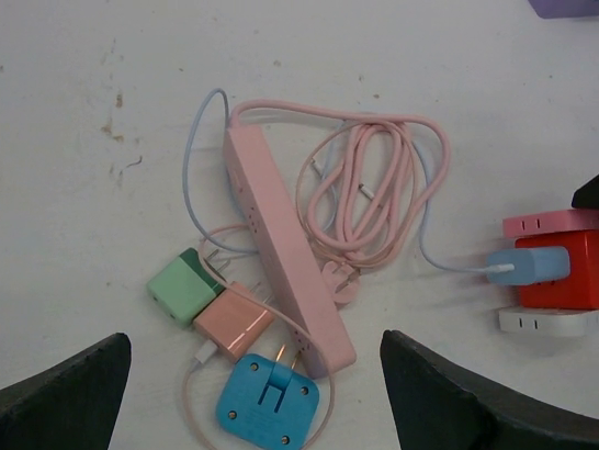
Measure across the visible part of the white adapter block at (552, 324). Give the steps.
Physical size ≈ 2.0 cm
Edges: (552, 336), (553, 310)
Size in pixels = √((553 − 552)² + (336 − 310)²) = 26 px
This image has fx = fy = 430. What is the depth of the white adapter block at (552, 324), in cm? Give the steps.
Distance = focal length × physical size / size in pixels = 430 × 2.0 / 26 = 33.1 cm
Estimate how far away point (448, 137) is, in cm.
44.5
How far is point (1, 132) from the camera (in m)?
0.345
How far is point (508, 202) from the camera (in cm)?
42.8
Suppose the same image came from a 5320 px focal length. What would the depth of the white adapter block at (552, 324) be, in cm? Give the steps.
Distance = focal length × physical size / size in pixels = 5320 × 2.0 / 26 = 409.2 cm
